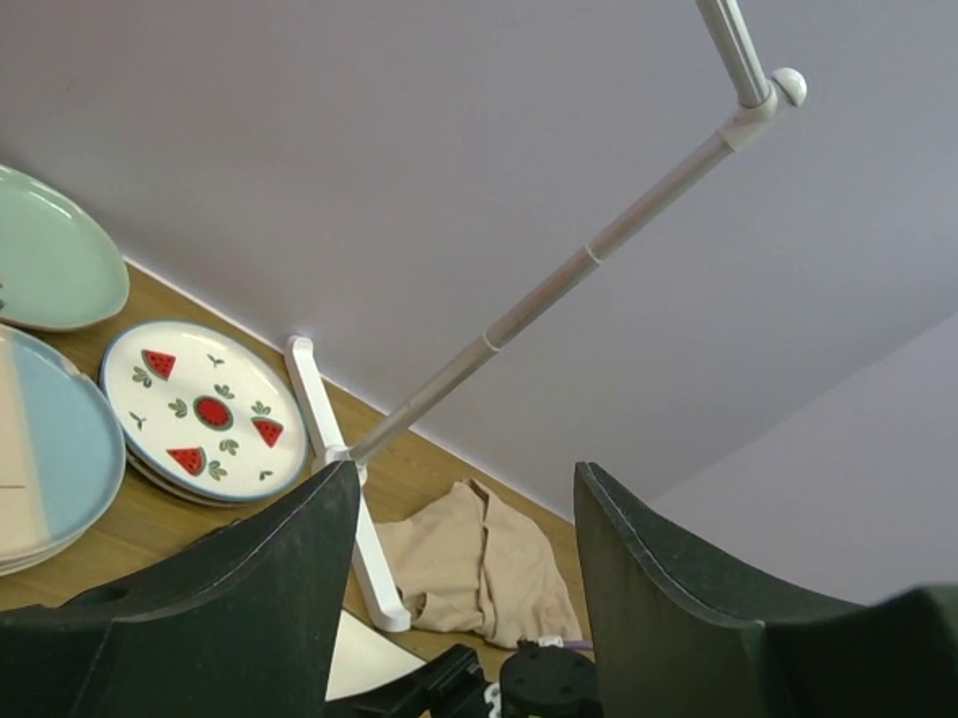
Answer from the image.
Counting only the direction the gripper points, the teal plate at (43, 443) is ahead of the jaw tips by 18.8 cm.
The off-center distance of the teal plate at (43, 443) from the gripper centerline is 31.9 cm to the left.
